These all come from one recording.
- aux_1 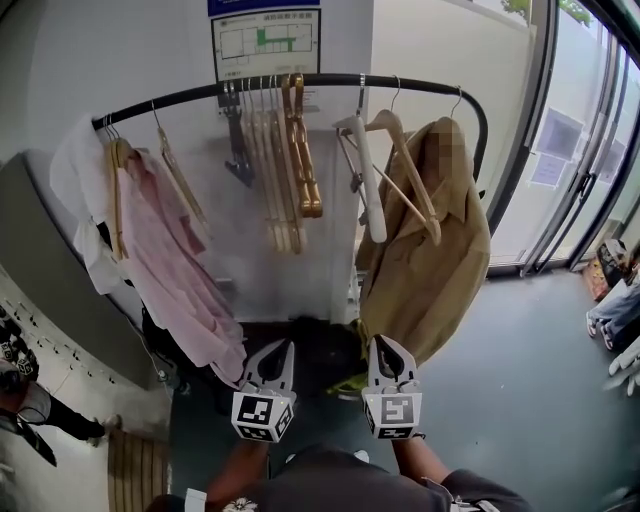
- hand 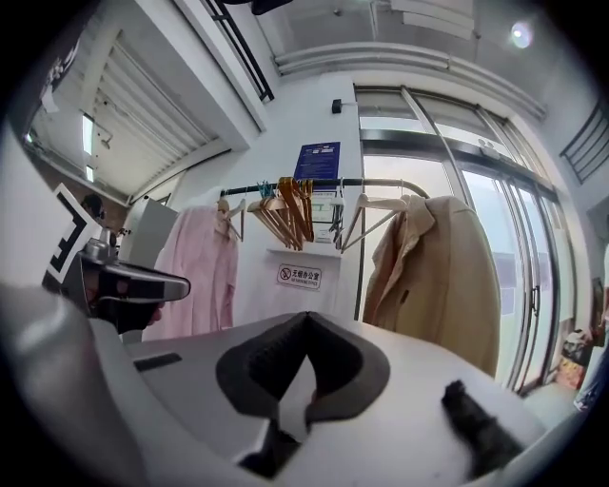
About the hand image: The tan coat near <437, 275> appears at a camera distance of 7.7 in.
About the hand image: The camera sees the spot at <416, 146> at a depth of 44.9 in.
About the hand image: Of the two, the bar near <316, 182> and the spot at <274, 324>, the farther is the bar near <316, 182>.
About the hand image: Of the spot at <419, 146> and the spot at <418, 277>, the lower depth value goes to the spot at <418, 277>.
